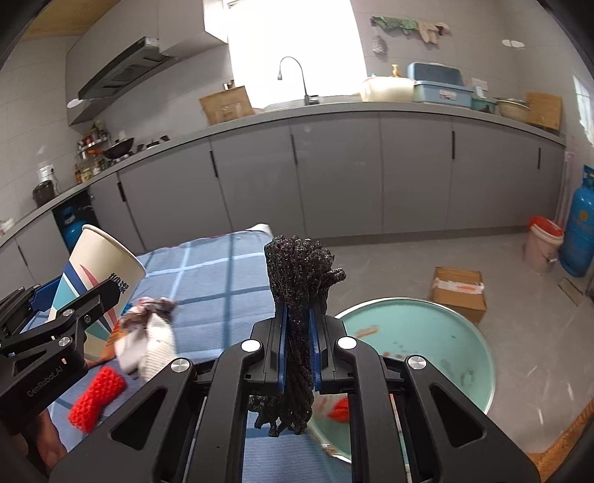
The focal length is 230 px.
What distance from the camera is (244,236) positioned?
490 mm

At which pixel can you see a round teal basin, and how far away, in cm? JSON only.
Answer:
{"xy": [420, 334], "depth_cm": 27.2}

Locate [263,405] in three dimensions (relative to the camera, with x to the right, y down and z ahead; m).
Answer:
(-0.016, 0.086, 0.100)

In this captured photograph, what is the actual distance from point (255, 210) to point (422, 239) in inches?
38.09

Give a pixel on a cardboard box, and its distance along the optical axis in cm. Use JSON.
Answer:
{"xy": [459, 287], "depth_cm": 64.2}

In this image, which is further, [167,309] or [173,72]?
[173,72]

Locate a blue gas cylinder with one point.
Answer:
[579, 229]

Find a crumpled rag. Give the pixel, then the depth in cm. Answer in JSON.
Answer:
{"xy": [147, 341], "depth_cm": 21.4}

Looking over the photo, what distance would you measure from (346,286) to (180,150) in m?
1.13

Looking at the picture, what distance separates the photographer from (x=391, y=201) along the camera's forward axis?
1095 millimetres

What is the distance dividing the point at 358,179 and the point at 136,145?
1953 millimetres

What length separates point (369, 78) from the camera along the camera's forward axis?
844 mm

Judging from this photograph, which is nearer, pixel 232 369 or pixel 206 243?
pixel 232 369

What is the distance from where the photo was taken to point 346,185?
42.87 inches

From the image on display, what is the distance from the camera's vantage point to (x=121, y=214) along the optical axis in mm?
1350

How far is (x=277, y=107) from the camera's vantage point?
4.581 feet

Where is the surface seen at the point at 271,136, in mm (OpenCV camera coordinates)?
(-108, -510, 1010)

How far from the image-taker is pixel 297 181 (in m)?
1.11

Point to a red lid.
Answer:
(545, 224)

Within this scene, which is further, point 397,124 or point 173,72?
point 173,72

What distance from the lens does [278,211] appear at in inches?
47.67

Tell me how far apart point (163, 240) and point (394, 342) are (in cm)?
154.8
